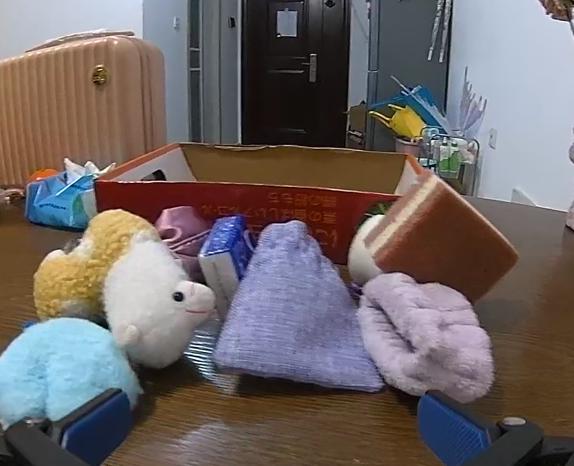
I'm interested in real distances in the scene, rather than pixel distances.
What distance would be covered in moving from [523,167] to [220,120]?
3.437 metres

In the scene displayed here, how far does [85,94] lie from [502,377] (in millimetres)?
612

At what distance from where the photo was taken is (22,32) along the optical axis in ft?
8.679

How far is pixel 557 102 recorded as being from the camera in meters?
1.115

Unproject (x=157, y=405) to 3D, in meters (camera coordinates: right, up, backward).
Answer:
(-0.071, -0.094, -0.223)

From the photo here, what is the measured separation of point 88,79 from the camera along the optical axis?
0.565 metres

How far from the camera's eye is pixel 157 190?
15.79 inches

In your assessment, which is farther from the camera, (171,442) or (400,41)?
(400,41)

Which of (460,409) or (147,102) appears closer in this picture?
(460,409)

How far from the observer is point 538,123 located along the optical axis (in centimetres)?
126.0

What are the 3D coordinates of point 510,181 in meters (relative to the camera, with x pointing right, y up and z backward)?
(0.844, 0.213, -1.522)

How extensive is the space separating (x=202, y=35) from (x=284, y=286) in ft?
13.199

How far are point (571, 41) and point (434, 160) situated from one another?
1.068 meters

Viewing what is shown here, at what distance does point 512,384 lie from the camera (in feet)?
0.799

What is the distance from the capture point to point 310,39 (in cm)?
445.7

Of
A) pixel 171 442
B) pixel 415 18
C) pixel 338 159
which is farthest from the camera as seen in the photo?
pixel 415 18

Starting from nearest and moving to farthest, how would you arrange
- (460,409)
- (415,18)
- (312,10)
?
(460,409) → (415,18) → (312,10)

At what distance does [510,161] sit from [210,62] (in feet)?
10.264

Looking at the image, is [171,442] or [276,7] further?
[276,7]

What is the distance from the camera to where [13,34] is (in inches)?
104.71

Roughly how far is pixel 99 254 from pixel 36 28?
10.840ft

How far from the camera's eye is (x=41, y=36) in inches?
104.10

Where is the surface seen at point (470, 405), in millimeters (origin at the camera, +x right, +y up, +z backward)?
(108, -97, -226)
